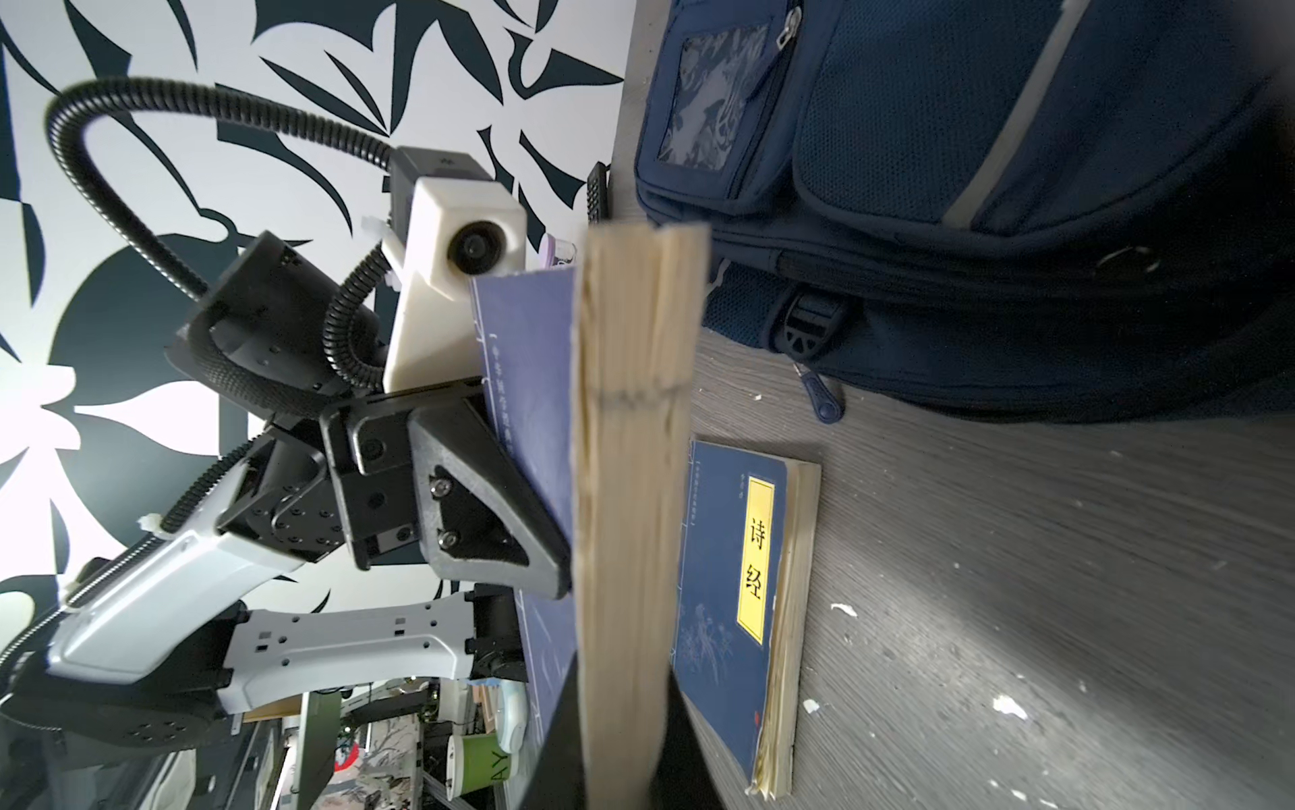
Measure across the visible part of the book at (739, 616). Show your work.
Physical span: about 18.3 cm
Opposite edges: (727, 747), (756, 452)
Span in the image = sqrt((756 - 727)^2 + (747 - 452)^2) = 296 px
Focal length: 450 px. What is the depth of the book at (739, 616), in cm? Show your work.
Distance from the camera = focal length * physical span / span in the image = 450 * 18.3 / 296 = 27.8 cm
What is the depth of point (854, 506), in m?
0.245
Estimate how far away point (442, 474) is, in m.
0.161
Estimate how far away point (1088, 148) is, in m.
0.122
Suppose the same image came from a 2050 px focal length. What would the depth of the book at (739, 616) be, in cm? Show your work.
Distance from the camera = focal length * physical span / span in the image = 2050 * 18.3 / 296 = 126.7 cm
